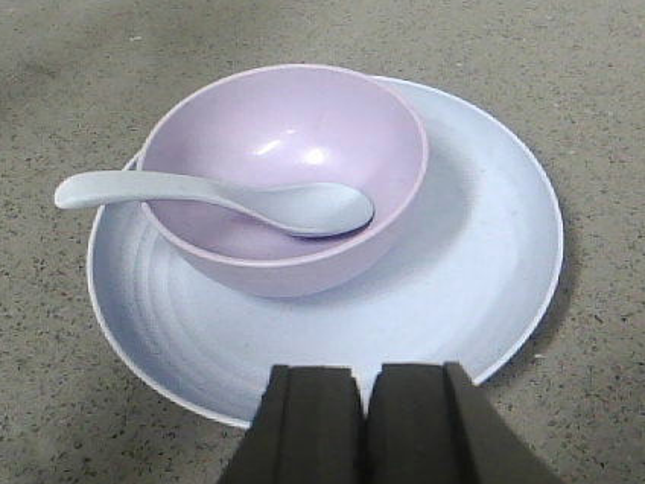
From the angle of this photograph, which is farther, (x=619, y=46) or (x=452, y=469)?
(x=619, y=46)

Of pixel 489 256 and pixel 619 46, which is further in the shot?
pixel 619 46

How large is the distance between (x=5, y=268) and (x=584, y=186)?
304 mm

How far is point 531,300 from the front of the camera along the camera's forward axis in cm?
32.8

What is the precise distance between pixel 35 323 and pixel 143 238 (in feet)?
0.207

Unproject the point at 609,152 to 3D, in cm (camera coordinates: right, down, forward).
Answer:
(16.1, -5.0, 41.6)

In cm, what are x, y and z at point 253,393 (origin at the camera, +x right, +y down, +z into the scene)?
(-2.9, 6.4, 32.3)

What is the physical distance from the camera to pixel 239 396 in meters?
0.319

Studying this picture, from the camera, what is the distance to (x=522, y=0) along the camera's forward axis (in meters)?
0.523

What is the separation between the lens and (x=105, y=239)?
0.366 metres

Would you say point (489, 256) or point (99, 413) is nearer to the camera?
point (99, 413)

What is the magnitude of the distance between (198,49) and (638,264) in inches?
12.42

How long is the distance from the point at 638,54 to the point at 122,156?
328 millimetres

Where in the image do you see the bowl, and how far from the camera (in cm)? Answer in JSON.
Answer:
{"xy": [282, 175], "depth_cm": 40.6}

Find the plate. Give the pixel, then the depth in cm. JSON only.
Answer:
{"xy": [487, 245], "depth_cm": 36.9}

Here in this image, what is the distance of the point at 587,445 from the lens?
305 millimetres

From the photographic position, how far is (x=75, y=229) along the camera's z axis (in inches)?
16.16

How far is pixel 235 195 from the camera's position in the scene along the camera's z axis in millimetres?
357

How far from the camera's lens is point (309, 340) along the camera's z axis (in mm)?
343
